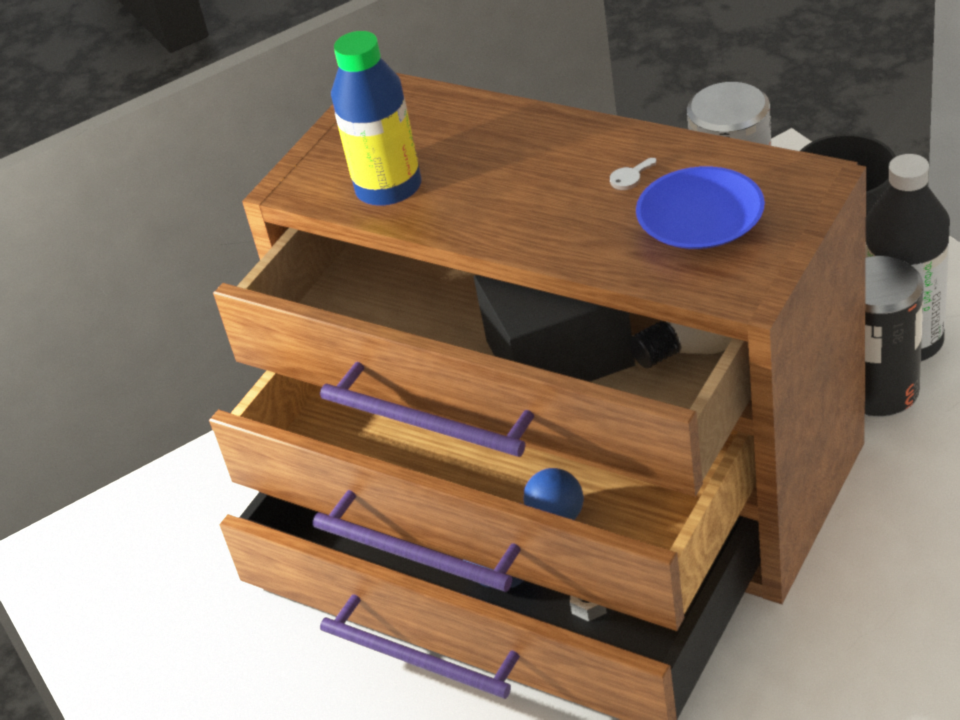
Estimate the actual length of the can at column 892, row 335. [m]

Approx. 0.13 m.

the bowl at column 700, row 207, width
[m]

Approx. 0.09 m.

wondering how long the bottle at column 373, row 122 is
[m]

Approx. 0.13 m.

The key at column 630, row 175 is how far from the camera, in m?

Approx. 1.23 m.

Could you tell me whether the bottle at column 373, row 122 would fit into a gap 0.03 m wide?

No.

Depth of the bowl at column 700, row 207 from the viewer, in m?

Approx. 1.19 m.

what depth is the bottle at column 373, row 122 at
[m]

Approx. 1.20 m.

